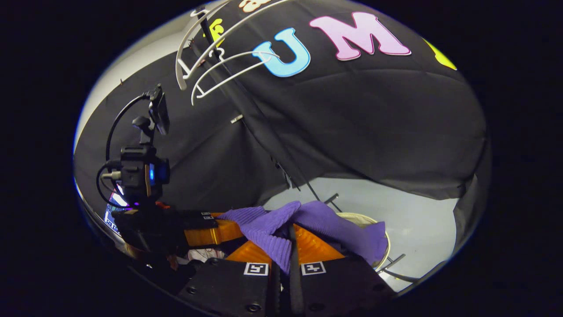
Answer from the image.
Query: Checking: how far is the spot at pixel (375,169) from my camera right now? Reply in plain English.
Result: From the lens, the spot at pixel (375,169) is about 75.4 cm away.
Query: Checking: how far is the spot at pixel (328,176) from my camera right now? Reply in plain English.
Result: From the lens, the spot at pixel (328,176) is about 115.9 cm away.
Query: Checking: how far is the spot at pixel (389,93) from my camera right now? Reply in plain English.
Result: From the lens, the spot at pixel (389,93) is about 36.9 cm away.
Query: Checking: how far is the spot at pixel (330,123) from my camera right now? Reply in plain English.
Result: From the lens, the spot at pixel (330,123) is about 70.2 cm away.
